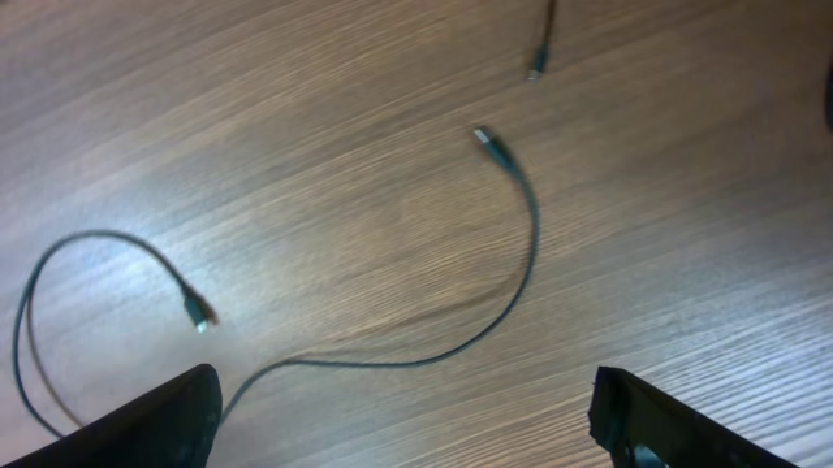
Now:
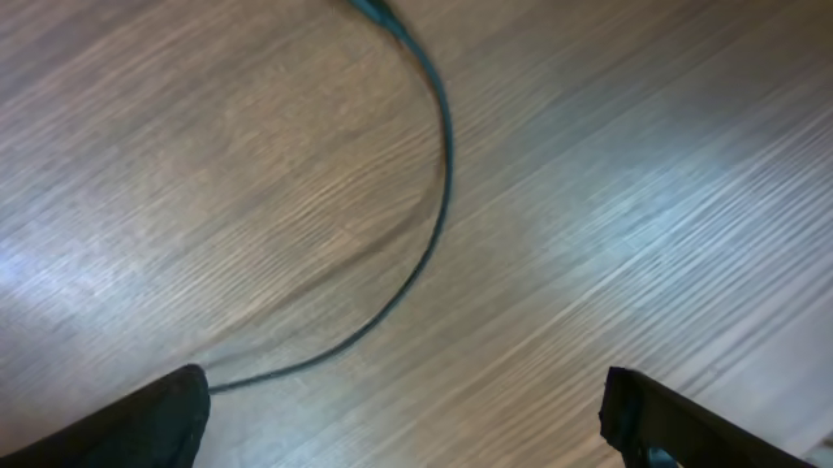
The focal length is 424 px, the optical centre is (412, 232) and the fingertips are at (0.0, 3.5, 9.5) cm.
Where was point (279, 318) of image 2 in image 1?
[397, 333]
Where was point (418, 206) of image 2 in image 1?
[504, 282]
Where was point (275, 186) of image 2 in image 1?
[418, 249]
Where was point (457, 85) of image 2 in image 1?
[547, 211]
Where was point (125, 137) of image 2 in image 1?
[346, 203]
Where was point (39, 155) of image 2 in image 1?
[301, 204]
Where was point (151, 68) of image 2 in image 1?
[370, 169]
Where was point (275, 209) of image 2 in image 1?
[414, 263]
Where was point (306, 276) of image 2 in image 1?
[421, 310]
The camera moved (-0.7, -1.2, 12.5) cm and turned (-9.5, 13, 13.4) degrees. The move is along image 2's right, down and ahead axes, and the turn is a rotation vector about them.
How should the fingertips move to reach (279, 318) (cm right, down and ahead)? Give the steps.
Same point in image 1: (397, 333)
Lens distortion: small
Without the rotation = (397, 333) rotated by (9.5, -13, -13.4) degrees = (317, 275)
Shift in y = 275 - 318 = -43 px
Pixels from centre = 275 - 232 = 43 px
Depth = (focal length × move down - pixels from centre × move ahead) / shift = (424 × (-1.2) - 43 × 12.5) / (-43) = (-508.8 - 537.5) / (-43) = -1046.3 / (-43) = 24.3 cm
Right of the camera = (x - centre x) × depth / focal length = (279 - 412) × 24.3 / 424 = -7.6 cm
Down from the camera = (y - centre y) × depth / focal length = (318 - 232) × 24.3 / 424 = 4.9 cm
Offset = (right, down, depth) - fingertips = (-7.6, 4.9, 24.3) - (0.0, 3.5, 9.5) = (-7.6, 1.4, 14.8) cm
If I closed now, would that point be between the fingertips? no
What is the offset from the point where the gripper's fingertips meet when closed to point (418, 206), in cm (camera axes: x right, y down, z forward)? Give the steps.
Same point in image 1: (504, 282)
Lens distortion: small
Without the rotation = (504, 282) rotated by (9.5, -13, -13.4) degrees = (408, 200)
Shift in x = 408 - 418 = -10 px
Pixels from centre = 408 - 412 = -4 px
Depth = (focal length × move right - pixels from centre × move ahead) / shift = (424 × (-0.7) - (-4) × 12.5) / (-10) = (-296.8 - (-50)) / (-10) = -246.8 / (-10) = 24.7 cm
Right of the camera = (x - centre x) × depth / focal length = (418 - 412) × 24.7 / 424 = 0.3 cm
Down from the camera = (y - centre y) × depth / focal length = (206 - 232) × 24.7 / 424 = -1.5 cm
Offset = (right, down, depth) - fingertips = (0.3, -1.5, 24.7) - (0.0, 3.5, 9.5) = (0.3, -5.0, 15.2) cm
If I closed now, would that point be between the fingertips? no
